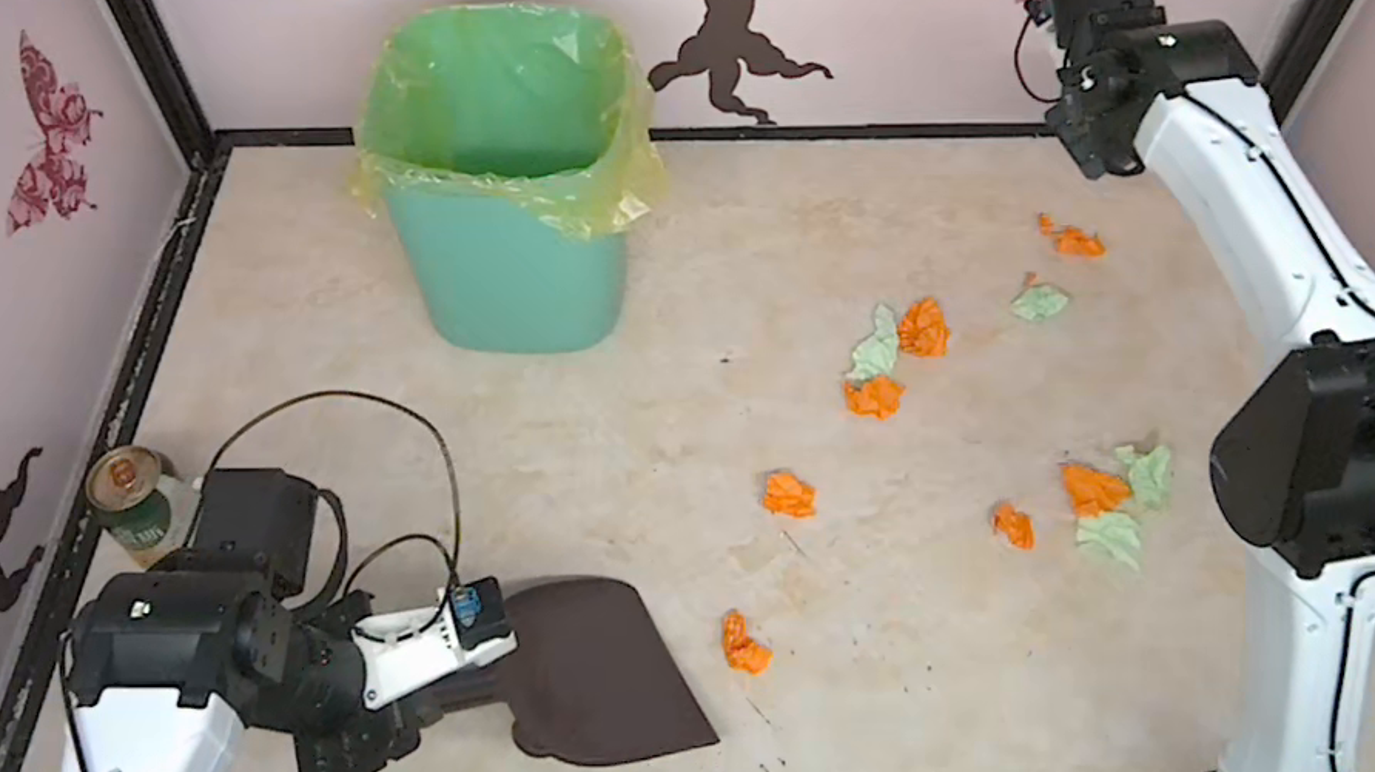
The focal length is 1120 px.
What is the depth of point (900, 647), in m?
0.88
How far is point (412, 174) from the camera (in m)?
0.84
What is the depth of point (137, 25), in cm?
110.9
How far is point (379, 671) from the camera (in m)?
0.66
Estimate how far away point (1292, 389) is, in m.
0.54
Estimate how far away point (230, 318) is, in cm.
108.2
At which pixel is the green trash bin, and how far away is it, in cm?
(507, 144), 102.9 cm
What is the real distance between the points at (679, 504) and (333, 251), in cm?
43.9
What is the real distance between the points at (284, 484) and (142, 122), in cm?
69.7
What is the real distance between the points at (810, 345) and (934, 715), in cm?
34.0
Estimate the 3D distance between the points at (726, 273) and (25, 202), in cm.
63.5
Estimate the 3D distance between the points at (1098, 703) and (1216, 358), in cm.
35.6
